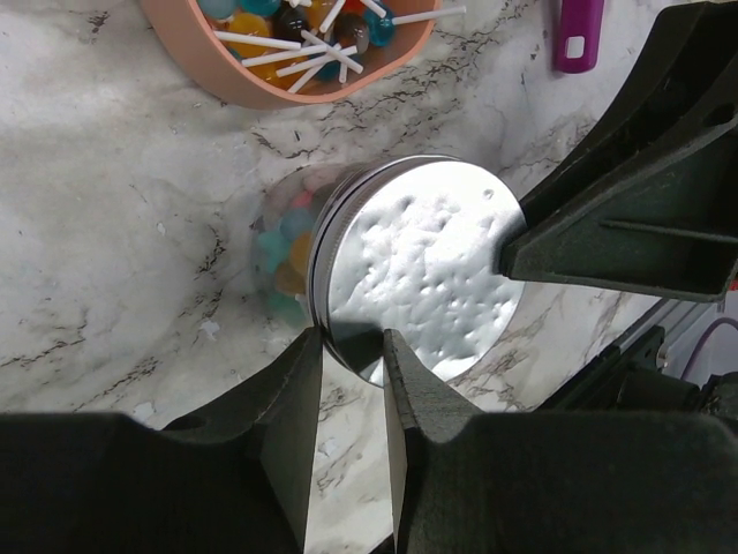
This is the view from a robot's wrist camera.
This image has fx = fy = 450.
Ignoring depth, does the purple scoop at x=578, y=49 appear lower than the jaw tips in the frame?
no
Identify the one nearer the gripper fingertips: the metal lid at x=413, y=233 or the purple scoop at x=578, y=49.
the metal lid
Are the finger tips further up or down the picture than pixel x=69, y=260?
down
